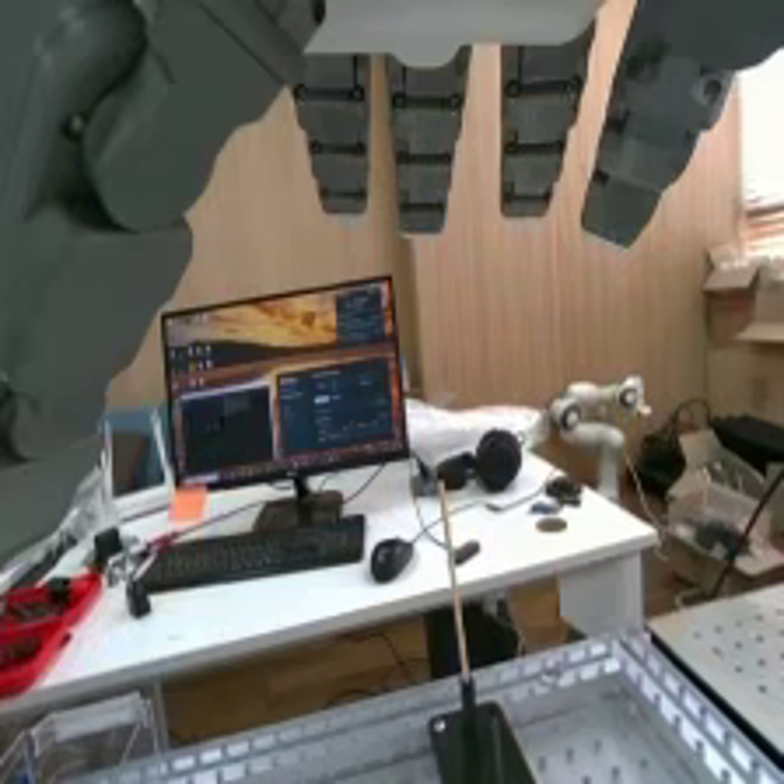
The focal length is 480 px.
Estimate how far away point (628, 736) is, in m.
0.40
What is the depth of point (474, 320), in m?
2.68
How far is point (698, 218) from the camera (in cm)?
304.6
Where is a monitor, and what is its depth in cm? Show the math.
Position in the image: (299, 386)
Edge pixels: (171, 405), (399, 368)
Apparent size = sqrt((399 - 171)**2 + (405 - 368)**2) = 231 px
Real size ~ 52.8 cm
Distance from the camera = focal length * real size / apparent size = 480 * 52.8 / 231 = 109.7 cm
